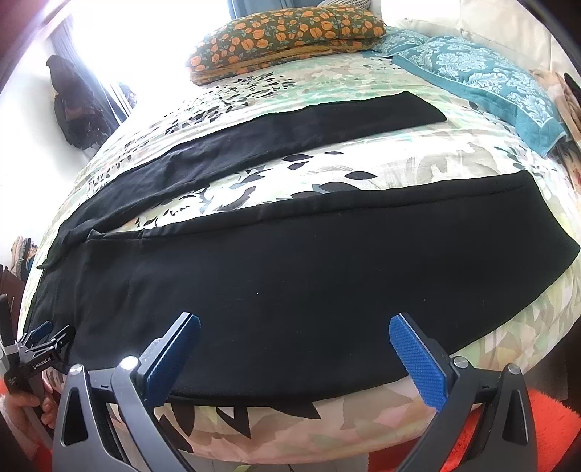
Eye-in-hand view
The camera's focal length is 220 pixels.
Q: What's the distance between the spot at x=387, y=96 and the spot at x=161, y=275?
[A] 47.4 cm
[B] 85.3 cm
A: A
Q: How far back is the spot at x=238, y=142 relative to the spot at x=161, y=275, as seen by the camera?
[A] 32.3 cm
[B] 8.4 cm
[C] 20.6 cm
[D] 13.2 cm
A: D
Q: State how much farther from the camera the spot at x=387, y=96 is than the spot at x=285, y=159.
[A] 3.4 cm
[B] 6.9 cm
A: B
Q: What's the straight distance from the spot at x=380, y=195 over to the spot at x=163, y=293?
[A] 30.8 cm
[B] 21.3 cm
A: B
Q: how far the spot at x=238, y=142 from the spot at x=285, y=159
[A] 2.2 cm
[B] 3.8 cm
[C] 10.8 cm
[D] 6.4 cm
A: C
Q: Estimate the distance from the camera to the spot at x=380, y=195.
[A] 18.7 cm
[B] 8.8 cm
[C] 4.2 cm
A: A
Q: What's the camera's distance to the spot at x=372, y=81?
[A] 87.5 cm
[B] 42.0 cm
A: B
